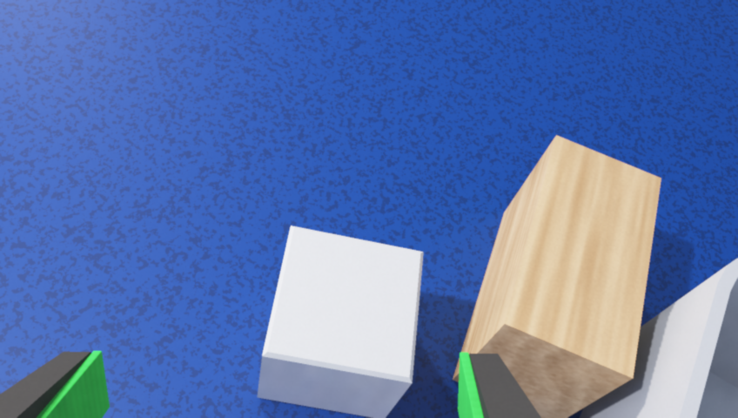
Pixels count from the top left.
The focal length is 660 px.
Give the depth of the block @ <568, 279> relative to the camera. 7.8 inches
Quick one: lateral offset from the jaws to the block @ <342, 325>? 0.4 inches right
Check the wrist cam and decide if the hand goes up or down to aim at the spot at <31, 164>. up
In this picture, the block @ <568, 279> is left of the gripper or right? right
